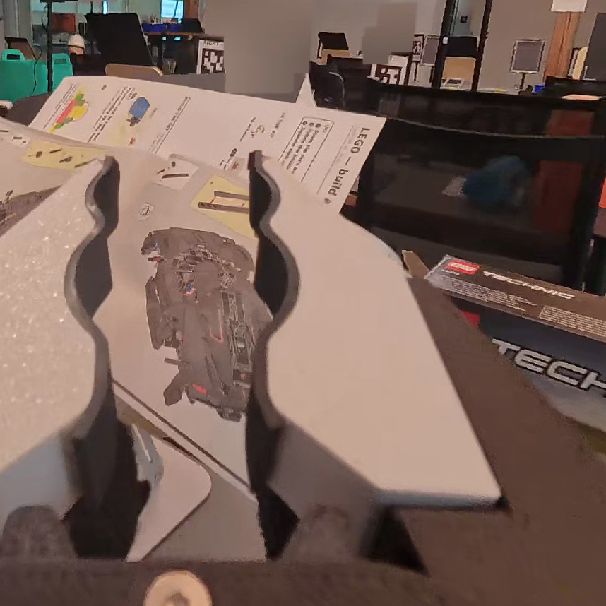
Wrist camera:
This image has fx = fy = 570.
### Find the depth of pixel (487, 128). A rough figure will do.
115 centimetres.

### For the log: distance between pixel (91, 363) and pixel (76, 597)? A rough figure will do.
3 centimetres.

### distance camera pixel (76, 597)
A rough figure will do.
5 centimetres.

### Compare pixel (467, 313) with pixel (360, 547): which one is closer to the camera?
Pixel (360, 547).

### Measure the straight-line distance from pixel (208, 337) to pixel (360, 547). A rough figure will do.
35 centimetres.

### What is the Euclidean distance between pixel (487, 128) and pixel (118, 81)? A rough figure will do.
79 centimetres.

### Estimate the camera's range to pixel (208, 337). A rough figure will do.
41 centimetres.

